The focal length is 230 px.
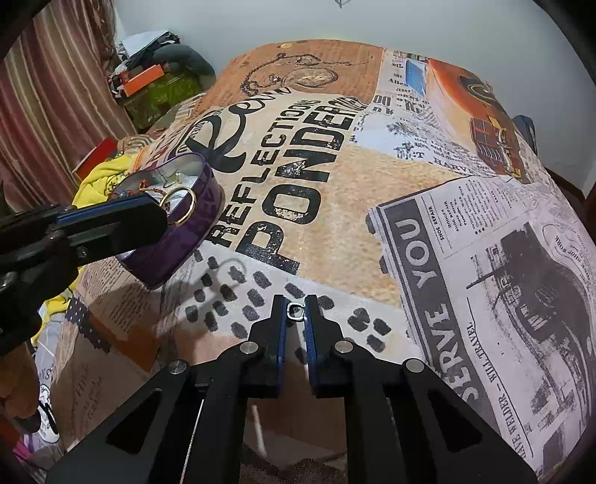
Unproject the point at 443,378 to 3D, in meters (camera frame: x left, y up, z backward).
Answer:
(-0.084, -0.073, -0.090)

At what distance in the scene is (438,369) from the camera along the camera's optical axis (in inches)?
3.69

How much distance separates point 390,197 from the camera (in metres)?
0.14

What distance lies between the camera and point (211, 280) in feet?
0.45

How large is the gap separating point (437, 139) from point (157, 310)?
0.994 ft

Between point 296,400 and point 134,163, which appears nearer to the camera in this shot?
point 296,400

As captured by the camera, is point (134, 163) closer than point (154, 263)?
No

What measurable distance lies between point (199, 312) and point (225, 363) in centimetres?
6.7

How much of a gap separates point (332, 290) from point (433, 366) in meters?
0.08

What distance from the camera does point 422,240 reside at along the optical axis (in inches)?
5.00

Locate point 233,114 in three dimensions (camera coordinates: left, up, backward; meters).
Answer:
(0.065, 0.153, -0.228)

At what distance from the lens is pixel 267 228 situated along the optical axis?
5.90 inches

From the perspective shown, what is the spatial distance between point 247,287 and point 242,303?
0.034 ft

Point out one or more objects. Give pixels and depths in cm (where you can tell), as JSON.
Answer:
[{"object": "gold hoop", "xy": [183, 206]}, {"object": "tin", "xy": [186, 238], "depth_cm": 14.4}, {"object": "small silver ring", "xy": [296, 312]}, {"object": "curtain", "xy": [56, 93]}]

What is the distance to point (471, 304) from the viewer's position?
105 millimetres

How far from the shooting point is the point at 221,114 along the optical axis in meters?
0.24

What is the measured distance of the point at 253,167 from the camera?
0.18 metres

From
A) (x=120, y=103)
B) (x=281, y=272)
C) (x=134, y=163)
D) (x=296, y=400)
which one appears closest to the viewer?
(x=296, y=400)
